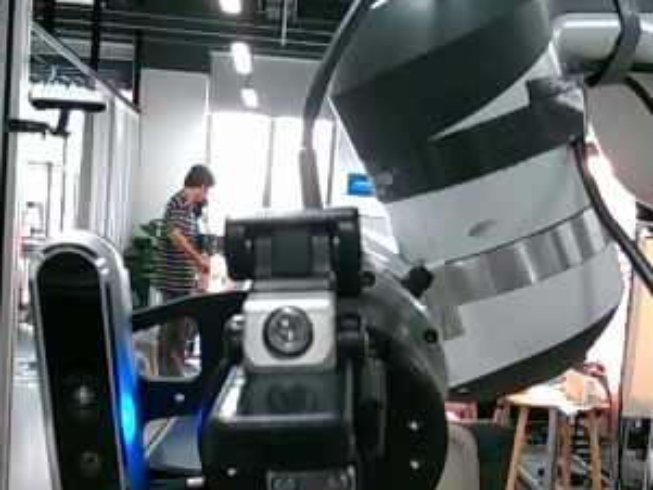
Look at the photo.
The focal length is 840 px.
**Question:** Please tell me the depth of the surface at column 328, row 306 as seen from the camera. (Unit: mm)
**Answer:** Estimated at 185 millimeters.

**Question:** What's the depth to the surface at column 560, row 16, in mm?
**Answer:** The camera is 492 millimeters from the surface at column 560, row 16.

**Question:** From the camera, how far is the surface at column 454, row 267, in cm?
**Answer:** Approximately 37 centimeters.

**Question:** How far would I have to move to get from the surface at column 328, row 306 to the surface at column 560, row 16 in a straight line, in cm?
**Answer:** Straight line: 36 centimeters.

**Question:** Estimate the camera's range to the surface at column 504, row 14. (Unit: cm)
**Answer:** It's roughly 36 centimeters from the lens.

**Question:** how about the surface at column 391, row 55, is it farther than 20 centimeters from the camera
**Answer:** yes

